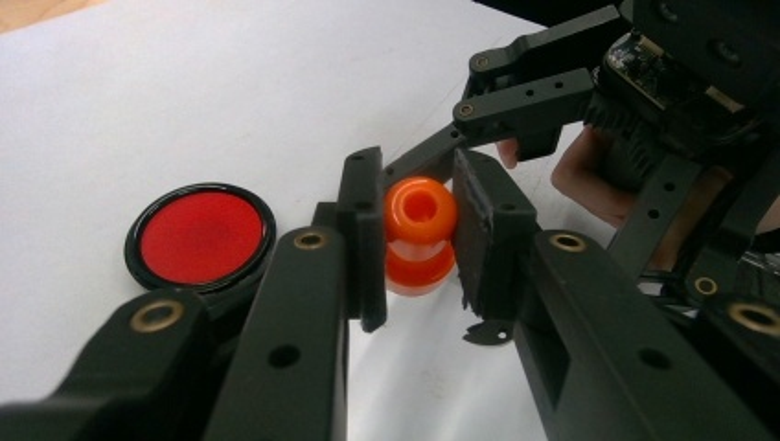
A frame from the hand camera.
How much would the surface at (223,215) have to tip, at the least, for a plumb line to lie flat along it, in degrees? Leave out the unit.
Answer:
89
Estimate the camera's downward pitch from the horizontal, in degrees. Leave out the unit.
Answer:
50
